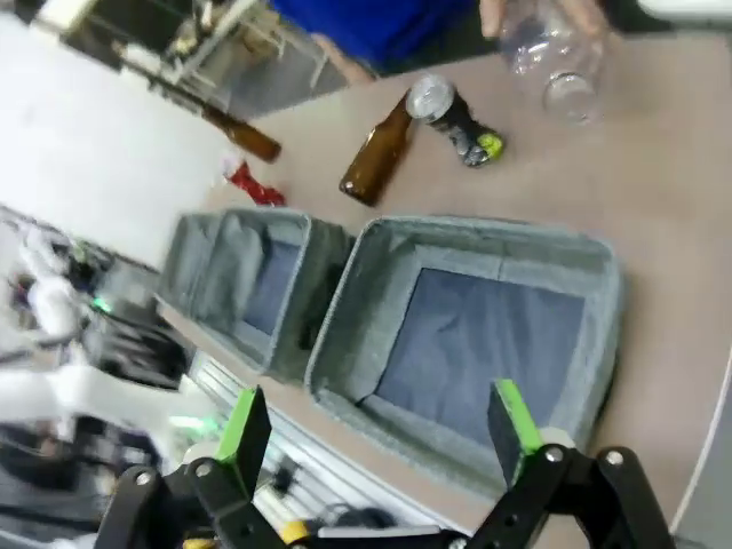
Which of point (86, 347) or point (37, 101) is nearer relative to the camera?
point (37, 101)

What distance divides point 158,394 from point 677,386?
1020mm

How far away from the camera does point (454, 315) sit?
17.37 inches

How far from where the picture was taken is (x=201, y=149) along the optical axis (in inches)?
80.05

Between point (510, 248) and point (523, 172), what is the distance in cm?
11.4

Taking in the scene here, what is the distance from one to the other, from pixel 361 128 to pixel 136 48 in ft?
15.905

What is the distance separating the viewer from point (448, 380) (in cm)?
41.9

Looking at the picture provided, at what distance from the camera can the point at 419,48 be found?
2.138ft

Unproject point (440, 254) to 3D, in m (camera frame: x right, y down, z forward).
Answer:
(0.084, -0.034, 0.473)

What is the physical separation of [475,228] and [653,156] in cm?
21.3

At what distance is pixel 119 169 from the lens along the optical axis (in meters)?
1.696

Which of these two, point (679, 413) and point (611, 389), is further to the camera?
point (611, 389)

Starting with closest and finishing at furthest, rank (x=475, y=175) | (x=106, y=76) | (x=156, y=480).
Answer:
(x=156, y=480)
(x=475, y=175)
(x=106, y=76)

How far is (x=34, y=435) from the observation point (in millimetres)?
1873

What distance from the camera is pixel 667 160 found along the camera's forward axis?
1.081ft

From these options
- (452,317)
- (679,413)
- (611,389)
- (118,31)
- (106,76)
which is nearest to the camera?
(679,413)

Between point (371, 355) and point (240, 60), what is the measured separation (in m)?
4.445

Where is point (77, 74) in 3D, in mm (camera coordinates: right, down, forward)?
(-1423, -1024, 1489)

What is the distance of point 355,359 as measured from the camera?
1.606ft

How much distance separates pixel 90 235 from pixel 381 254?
1.708 m

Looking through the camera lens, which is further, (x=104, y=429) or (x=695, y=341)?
(x=104, y=429)

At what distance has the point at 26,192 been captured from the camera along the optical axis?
1356 millimetres

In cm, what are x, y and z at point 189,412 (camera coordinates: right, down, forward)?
(-44.5, 32.0, 93.7)
